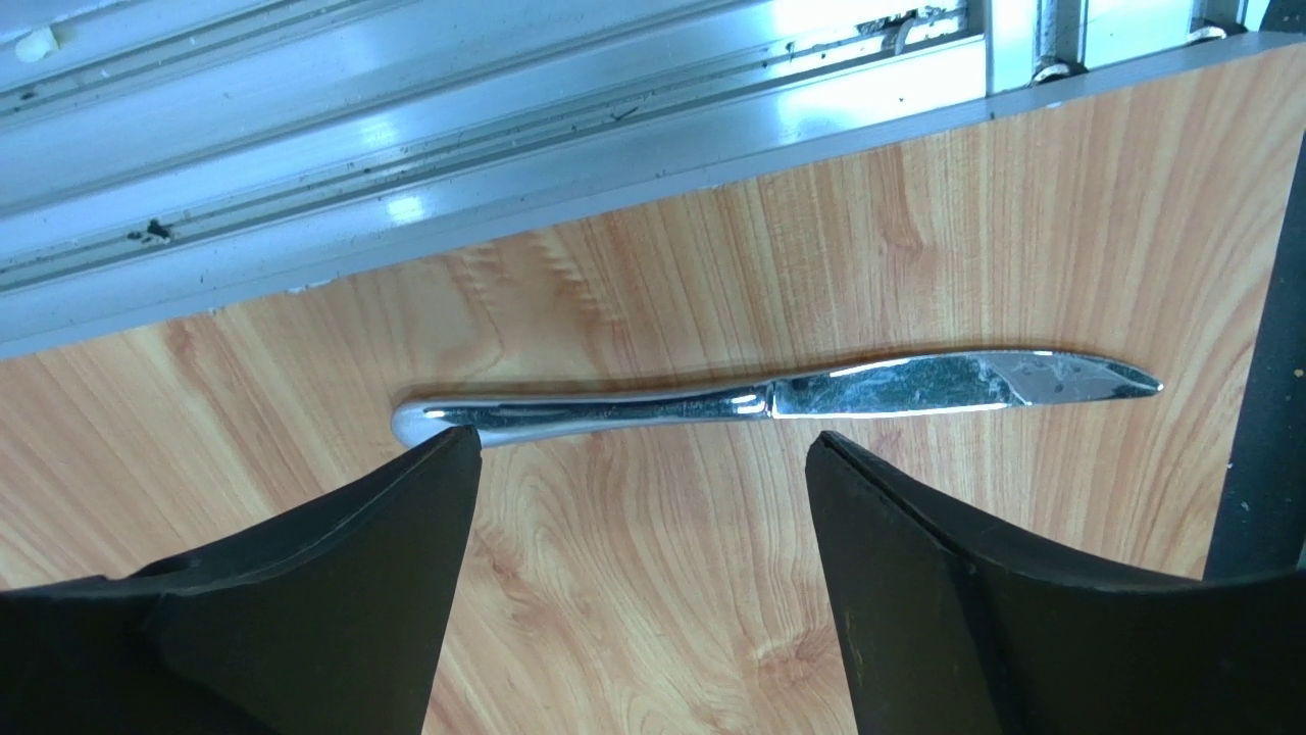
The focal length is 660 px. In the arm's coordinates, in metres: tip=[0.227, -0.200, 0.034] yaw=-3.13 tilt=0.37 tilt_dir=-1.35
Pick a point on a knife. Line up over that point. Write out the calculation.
Knife: at (954, 381)
Where the gripper would land: (648, 398)
Gap right in the picture ≈ 0.073 m
Gap up in the picture ≈ 0.007 m
Picture right, in the arm's axes = (cos(yaw), sin(yaw)) = (cos(-3.13), sin(-3.13)) = (-1.000, -0.012)
Picture up, in the arm's axes = (-sin(yaw), cos(yaw)) = (0.012, -1.000)
Move = gap right × picture right + gap up × picture up = 0.073 × (-1.000, -0.012) + 0.007 × (0.012, -1.000) = (-0.073, -0.008) m
Goal = tip + move = (0.227, -0.200) + (-0.073, -0.008) = (0.154, -0.208) m
Length of the move = √((-0.073)² + (-0.008)²) = 0.073 m
Lined up already (within 0.02 m)? 0.073 ≥ 0.02, so no
